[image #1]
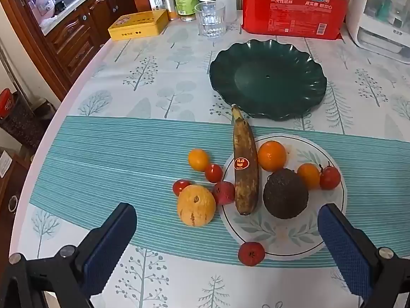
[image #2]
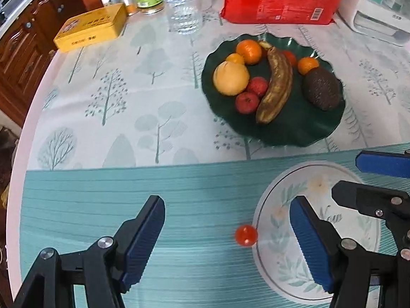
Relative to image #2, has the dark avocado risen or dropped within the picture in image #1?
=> dropped
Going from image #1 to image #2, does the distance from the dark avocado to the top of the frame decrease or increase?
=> decrease
